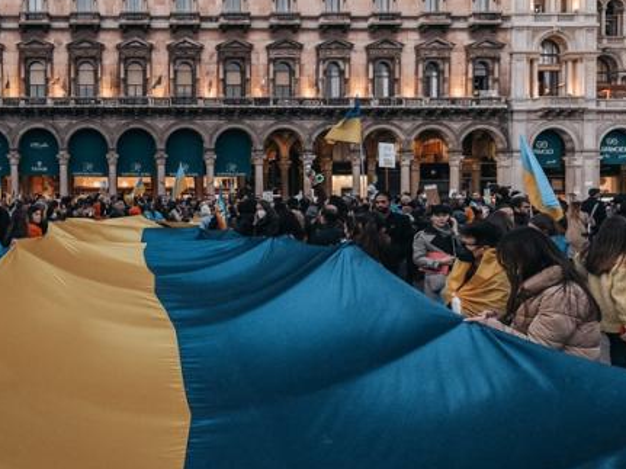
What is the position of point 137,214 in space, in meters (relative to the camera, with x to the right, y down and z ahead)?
(-5.25, -0.60, 18.20)

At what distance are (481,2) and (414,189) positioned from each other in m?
11.8

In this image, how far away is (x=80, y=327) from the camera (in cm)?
478

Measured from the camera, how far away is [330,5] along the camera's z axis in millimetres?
36862

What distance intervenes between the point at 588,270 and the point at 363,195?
33.8m

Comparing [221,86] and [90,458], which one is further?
[221,86]

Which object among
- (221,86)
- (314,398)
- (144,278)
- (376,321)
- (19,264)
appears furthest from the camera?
(221,86)

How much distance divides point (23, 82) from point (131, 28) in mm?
6973

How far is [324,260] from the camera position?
594 cm

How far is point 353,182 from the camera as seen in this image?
38.6 metres

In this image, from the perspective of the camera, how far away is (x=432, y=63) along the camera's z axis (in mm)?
38292

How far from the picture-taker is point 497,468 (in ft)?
8.26

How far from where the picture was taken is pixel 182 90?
35.9 m

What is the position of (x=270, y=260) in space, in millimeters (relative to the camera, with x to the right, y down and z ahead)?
(-515, 300, 7480)

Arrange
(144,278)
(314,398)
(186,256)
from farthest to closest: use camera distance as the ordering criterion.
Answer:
(186,256), (144,278), (314,398)

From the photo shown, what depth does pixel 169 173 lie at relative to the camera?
3583 cm

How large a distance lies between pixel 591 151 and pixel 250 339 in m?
38.6

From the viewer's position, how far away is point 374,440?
3.07 meters

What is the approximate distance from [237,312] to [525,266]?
2450 millimetres

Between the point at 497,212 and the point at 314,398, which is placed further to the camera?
the point at 497,212

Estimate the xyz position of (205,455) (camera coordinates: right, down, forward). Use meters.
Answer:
(-0.54, 1.07, 3.14)

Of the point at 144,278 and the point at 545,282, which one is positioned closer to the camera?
the point at 545,282

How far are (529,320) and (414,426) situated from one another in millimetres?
2051
